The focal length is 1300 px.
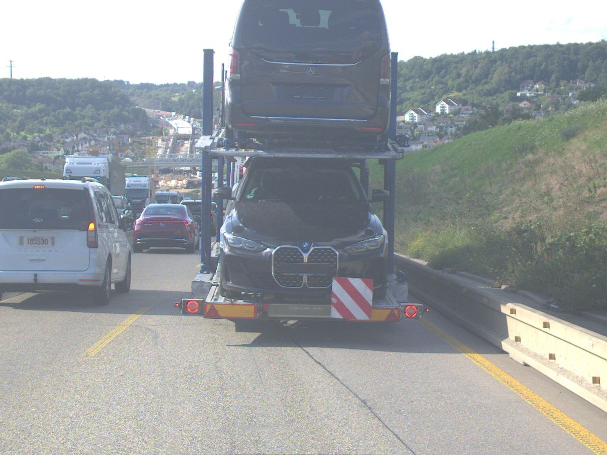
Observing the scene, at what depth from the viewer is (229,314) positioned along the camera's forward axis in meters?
13.4

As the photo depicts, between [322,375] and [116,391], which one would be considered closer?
[116,391]

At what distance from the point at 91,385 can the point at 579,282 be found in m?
9.66

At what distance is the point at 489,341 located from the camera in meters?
14.2

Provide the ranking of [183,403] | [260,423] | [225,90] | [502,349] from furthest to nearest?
[225,90], [502,349], [183,403], [260,423]

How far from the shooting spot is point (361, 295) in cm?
1320

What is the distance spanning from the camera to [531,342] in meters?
12.6

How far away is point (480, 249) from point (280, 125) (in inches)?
681

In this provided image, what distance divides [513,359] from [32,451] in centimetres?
631

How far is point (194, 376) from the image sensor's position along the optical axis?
11418mm

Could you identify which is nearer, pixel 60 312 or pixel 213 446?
pixel 213 446

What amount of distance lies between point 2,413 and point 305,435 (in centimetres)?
226

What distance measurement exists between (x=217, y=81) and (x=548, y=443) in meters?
9.43

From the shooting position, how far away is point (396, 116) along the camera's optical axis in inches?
547

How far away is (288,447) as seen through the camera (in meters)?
8.12

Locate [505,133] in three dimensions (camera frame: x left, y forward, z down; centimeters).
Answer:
(-1181, 7619, -546)

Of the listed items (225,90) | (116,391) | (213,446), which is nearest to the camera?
(213,446)

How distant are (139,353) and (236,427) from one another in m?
4.39

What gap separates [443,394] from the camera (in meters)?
10.3

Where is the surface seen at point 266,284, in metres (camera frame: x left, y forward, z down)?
(0.39, 13.48, 0.59)

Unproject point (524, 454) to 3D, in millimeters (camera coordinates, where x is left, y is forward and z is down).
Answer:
(-1339, 7902, 1366)

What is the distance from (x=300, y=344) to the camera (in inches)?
545

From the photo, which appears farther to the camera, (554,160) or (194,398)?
(554,160)
